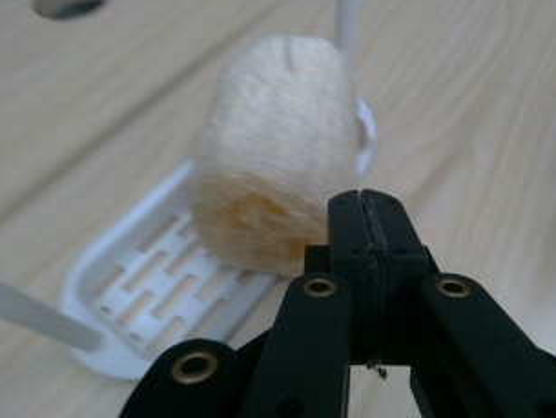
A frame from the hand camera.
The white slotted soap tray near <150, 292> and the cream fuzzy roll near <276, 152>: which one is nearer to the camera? the cream fuzzy roll
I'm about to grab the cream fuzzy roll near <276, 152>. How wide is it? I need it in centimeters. around 5.9 cm
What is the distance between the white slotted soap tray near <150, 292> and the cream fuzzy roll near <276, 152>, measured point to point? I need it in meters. around 0.087 m
